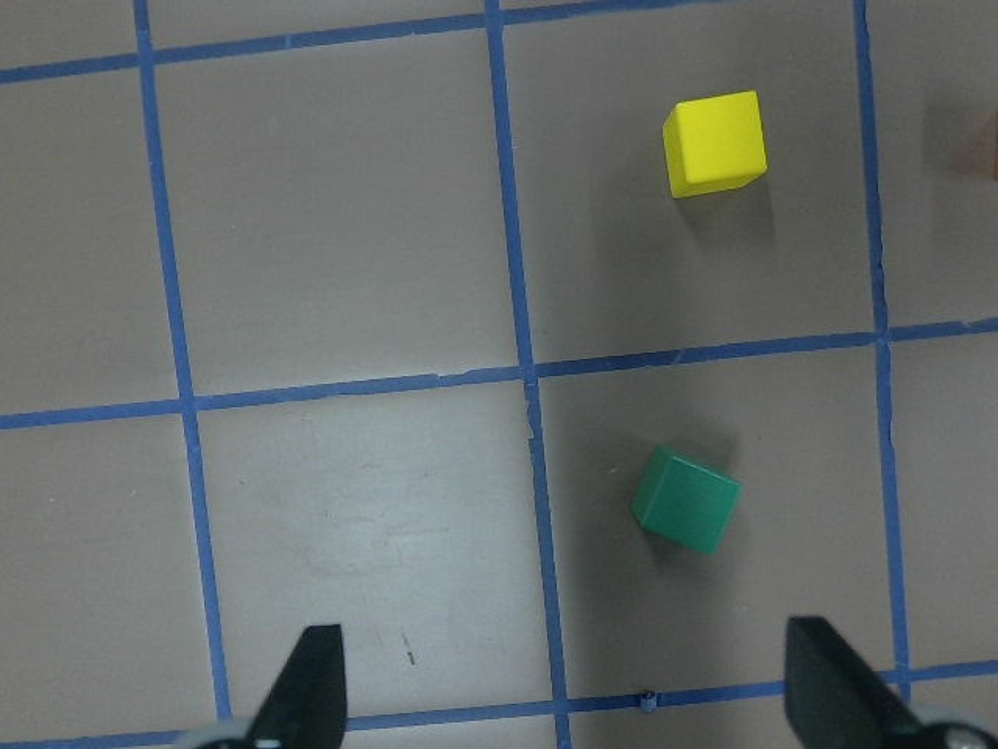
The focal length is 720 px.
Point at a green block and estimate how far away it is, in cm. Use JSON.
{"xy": [683, 503], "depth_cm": 45.8}
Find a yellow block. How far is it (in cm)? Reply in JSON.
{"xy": [714, 149], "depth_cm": 44.5}
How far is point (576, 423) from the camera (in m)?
0.508
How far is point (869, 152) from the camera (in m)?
0.492
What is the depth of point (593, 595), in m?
0.514
